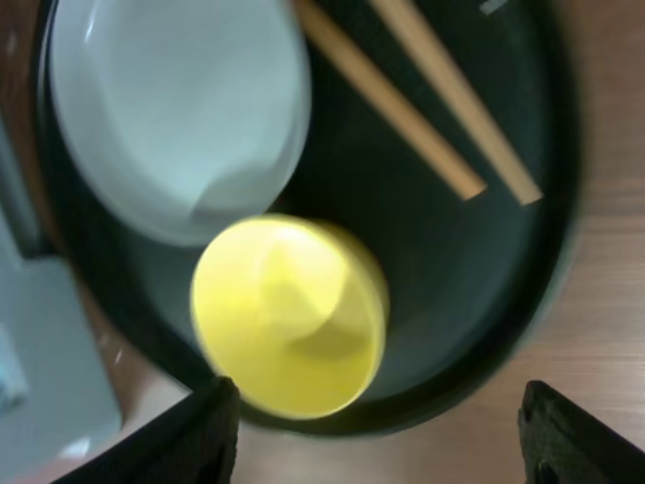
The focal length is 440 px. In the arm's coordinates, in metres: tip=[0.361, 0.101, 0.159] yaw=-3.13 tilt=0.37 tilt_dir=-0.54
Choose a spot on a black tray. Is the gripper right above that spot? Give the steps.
Black tray: pixel (468, 254)
Spot straight below the gripper: (469, 238)
Offset right in the image ≈ 0.000 m
Offset up in the image ≈ -0.010 m
Image right, in the arm's axes = (cos(yaw), sin(yaw)) = (cos(-3.13), sin(-3.13)) = (-1.000, -0.012)
Image up, in the arm's axes = (-sin(yaw), cos(yaw)) = (0.012, -1.000)
Move = offset right * image right + offset up * image up = 0.000 * (-1.000, -0.012) + (-0.010) * (0.012, -1.000) = (0.000, 0.010) m
Target = tip + move = (0.361, 0.101) + (0.000, 0.010) = (0.361, 0.111) m
Distance to move = sqrt(0.000^2 + 0.010^2) = 0.010 m
Lined up (within 0.02 m)? 0.010 < 0.02, so yes
